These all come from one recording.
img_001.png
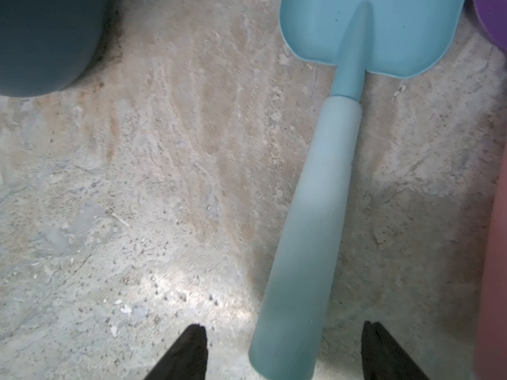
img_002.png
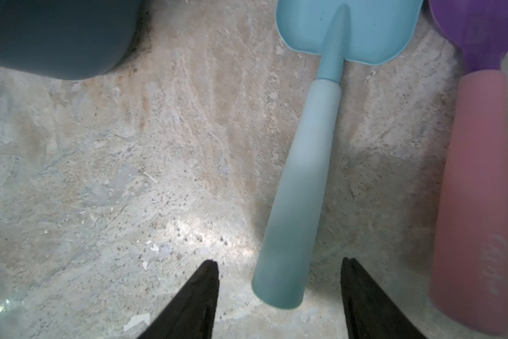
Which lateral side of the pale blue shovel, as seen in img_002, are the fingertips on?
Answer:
Left.
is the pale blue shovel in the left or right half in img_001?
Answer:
Right.
